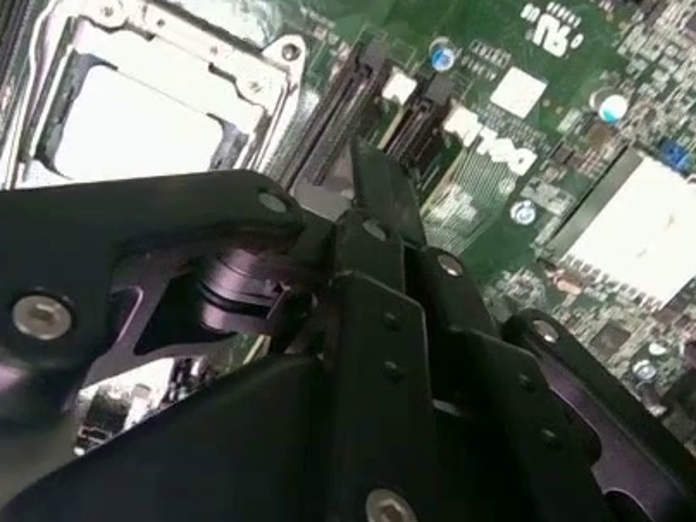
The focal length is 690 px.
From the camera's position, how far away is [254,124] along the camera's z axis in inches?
8.04

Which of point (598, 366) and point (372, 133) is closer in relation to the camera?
point (598, 366)

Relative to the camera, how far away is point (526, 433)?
0.088 m

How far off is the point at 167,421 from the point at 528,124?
0.169 meters

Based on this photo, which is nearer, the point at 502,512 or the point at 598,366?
the point at 502,512

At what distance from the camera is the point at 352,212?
0.133m

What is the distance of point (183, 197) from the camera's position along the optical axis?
0.347 feet

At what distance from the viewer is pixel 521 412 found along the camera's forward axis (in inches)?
3.61

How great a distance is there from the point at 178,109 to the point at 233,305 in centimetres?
10.3

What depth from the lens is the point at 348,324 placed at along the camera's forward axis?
93 mm

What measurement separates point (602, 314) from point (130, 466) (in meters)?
0.219

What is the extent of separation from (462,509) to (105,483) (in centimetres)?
4.0

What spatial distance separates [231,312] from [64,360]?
0.152 ft

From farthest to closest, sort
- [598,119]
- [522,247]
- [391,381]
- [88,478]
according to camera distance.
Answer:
[522,247], [598,119], [391,381], [88,478]

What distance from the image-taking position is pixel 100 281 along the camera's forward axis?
0.081m

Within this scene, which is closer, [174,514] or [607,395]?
[174,514]

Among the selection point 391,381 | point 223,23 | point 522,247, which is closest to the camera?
point 391,381

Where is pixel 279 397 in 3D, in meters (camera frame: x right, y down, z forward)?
(-0.008, 0.016, 0.083)

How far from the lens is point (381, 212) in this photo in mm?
142

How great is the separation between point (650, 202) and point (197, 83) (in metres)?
0.145

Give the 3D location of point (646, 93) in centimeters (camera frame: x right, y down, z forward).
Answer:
(9.1, -5.1, 20.8)

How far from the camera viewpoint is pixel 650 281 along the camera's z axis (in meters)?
0.234

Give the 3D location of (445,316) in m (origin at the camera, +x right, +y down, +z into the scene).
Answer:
(0.016, 0.009, 0.117)
